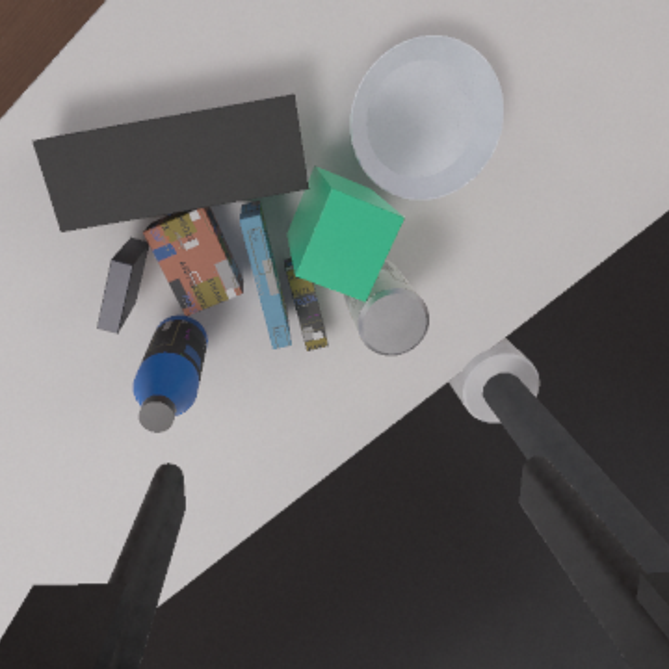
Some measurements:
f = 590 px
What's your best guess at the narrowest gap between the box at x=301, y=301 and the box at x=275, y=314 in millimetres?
10
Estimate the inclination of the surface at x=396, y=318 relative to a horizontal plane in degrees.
0
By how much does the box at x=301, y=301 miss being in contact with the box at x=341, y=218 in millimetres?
12
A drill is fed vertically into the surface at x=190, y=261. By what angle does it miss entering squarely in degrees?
0
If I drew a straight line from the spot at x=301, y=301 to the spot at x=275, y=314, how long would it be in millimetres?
57
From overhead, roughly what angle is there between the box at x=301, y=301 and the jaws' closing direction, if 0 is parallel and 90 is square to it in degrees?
77
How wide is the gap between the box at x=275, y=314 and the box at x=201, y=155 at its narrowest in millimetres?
12
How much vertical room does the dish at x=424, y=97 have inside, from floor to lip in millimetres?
22
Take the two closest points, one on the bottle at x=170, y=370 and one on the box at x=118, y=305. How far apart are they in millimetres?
33
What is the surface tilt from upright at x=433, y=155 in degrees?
90
